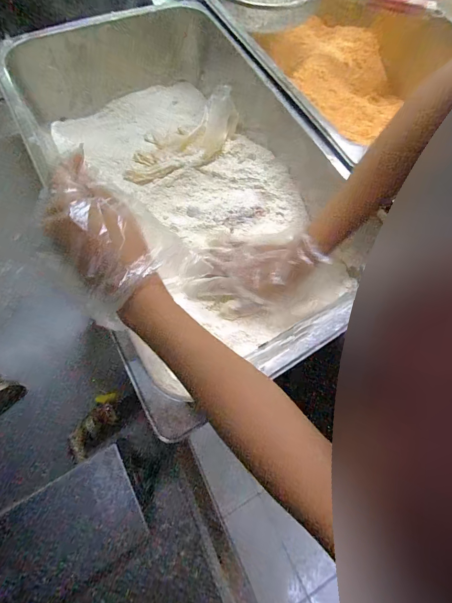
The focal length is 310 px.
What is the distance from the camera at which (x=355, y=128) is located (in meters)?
0.541

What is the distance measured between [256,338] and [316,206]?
202mm

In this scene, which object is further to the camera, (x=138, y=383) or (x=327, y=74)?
(x=327, y=74)

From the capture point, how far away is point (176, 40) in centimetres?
45.6

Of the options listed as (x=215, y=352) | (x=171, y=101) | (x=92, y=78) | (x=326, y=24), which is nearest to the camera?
(x=215, y=352)

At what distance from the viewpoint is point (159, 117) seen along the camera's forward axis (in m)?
0.516

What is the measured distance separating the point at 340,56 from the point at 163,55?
0.340m

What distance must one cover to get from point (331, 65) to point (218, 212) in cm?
38.0

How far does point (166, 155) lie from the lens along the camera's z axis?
46.5 cm

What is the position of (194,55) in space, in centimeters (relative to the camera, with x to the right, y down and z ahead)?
(-5.5, -43.3, 47.5)

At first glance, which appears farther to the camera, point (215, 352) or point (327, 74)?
point (327, 74)

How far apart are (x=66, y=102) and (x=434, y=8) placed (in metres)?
0.607

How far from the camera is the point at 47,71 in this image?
0.398m

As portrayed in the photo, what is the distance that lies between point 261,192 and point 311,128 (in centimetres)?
11.3

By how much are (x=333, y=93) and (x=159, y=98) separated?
1.077 feet

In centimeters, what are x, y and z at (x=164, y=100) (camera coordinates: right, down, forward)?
(-11.4, -37.5, 51.4)

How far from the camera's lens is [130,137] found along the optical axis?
1.629ft

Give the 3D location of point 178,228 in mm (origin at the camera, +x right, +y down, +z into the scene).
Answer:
(-73, -117, 461)

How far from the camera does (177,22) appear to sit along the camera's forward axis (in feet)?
1.415

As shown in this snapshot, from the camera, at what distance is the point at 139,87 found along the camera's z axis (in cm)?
50.2

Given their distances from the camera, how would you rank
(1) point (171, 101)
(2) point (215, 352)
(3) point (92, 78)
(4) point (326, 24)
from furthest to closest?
(4) point (326, 24) > (1) point (171, 101) > (3) point (92, 78) > (2) point (215, 352)

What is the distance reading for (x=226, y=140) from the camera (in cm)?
47.4

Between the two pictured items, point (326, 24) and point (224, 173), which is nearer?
point (224, 173)
